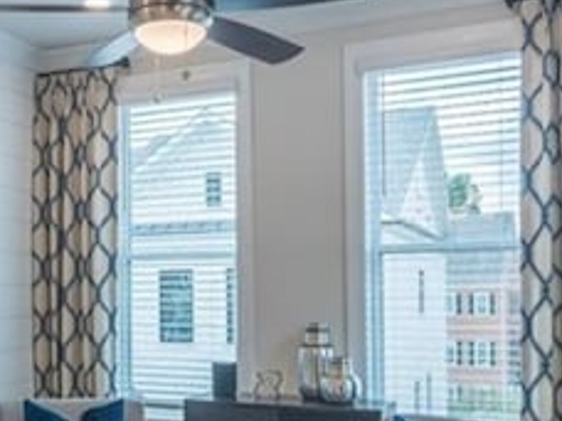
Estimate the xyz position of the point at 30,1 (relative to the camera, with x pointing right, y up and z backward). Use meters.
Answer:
(-1.16, 0.97, -4.02)

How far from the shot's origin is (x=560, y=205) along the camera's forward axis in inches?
154

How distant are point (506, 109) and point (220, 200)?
4.60 feet

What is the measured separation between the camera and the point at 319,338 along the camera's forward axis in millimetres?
4117

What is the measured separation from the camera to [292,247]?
434 cm

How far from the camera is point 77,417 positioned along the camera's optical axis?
3.76 meters

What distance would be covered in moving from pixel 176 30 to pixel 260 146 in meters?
1.74

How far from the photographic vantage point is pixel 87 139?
4631 millimetres

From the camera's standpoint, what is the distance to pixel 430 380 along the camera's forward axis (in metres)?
4.15

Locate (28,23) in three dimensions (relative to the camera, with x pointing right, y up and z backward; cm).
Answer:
(-127, 94, -434)

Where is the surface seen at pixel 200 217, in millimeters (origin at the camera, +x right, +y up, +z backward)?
(-430, -41, -4583)

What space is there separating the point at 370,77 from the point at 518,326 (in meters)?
1.35

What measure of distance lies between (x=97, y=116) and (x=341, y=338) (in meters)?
1.75

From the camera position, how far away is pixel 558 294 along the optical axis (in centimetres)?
387

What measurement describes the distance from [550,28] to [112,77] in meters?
2.10

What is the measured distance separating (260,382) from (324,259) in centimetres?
68

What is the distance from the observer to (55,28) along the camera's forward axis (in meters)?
4.45

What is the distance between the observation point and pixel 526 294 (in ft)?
12.8
